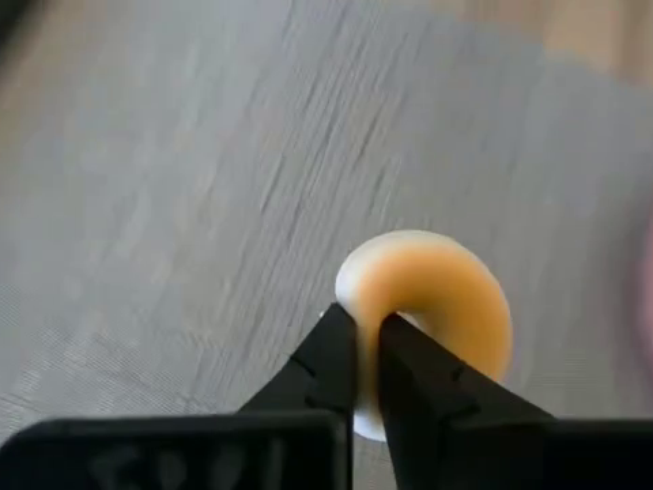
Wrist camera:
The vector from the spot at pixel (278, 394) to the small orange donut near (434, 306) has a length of 5.2 centimeters.
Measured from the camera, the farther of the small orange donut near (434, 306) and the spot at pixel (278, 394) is the small orange donut near (434, 306).
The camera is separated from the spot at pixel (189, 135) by 21.2 centimeters.
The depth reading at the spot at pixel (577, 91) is 25.5 centimeters.
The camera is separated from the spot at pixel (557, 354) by 20.8 centimeters.
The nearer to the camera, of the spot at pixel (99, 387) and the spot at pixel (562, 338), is the spot at pixel (99, 387).
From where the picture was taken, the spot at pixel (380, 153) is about 22.5 centimeters away.
